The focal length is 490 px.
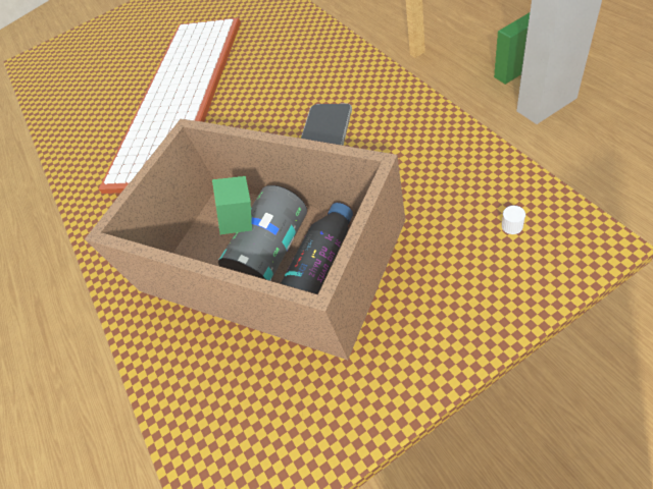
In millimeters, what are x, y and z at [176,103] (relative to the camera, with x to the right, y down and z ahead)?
(-256, -240, 853)

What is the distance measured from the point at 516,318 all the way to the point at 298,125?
447 millimetres

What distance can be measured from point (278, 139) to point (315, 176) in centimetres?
6.5

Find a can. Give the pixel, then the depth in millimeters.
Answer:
[265,233], 588 millimeters

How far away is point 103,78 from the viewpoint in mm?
974

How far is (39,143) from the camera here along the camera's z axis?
2.938ft

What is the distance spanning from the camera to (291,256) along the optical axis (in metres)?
0.638

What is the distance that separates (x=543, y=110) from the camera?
1.812m

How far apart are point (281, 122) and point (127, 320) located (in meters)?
0.377

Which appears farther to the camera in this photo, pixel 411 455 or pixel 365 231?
pixel 411 455

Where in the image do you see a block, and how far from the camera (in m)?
(233, 205), 0.544 m

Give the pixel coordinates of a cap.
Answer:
[513, 219]

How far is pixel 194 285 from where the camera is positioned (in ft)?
1.782

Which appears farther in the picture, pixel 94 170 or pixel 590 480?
pixel 590 480

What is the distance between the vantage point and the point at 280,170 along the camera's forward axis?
2.085 ft

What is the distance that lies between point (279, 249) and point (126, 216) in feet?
0.600

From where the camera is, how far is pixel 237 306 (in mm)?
542

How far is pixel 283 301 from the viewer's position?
470 millimetres

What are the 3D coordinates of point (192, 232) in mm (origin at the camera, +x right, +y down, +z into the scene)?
(-186, -16, 696)

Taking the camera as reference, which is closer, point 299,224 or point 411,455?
point 299,224

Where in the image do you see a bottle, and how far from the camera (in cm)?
(318, 251), 56.9 cm
